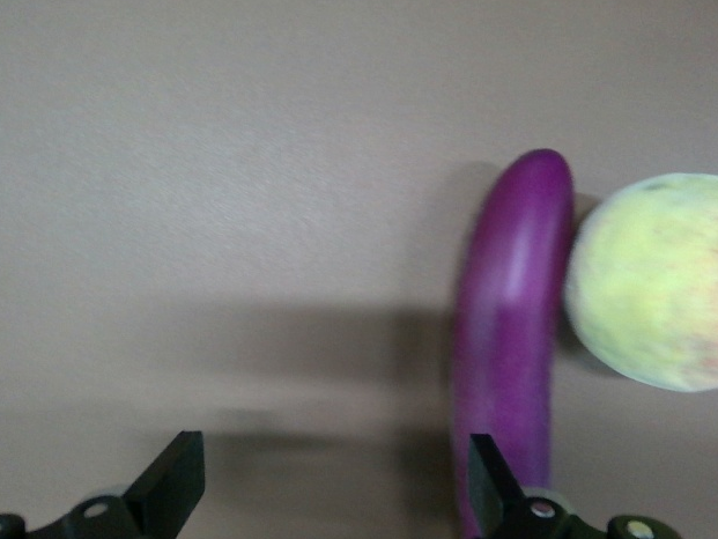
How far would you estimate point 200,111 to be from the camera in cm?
18.6

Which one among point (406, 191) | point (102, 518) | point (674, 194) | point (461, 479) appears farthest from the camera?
point (406, 191)

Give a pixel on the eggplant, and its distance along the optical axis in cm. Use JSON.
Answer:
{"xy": [512, 325], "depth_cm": 16.1}

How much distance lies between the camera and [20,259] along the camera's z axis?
0.180m

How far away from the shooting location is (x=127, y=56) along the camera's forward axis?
183mm

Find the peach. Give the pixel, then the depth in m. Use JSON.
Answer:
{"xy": [657, 280], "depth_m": 0.137}

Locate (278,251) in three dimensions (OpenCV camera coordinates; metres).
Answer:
(-0.034, -0.008, 0.190)

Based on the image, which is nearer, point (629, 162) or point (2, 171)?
point (2, 171)

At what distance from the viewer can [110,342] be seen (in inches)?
7.24

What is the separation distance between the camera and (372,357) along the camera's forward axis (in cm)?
19.4

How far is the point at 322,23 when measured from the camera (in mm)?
190

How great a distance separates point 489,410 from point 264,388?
0.092 m

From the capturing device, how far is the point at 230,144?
0.187m

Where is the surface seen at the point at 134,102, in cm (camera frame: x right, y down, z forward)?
(-9.2, -6.8, 18.4)

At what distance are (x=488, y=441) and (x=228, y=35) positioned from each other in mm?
185

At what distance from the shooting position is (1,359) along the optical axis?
18.0cm

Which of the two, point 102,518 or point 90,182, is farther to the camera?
point 90,182

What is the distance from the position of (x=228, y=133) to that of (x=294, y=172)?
31 mm

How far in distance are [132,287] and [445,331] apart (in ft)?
0.437
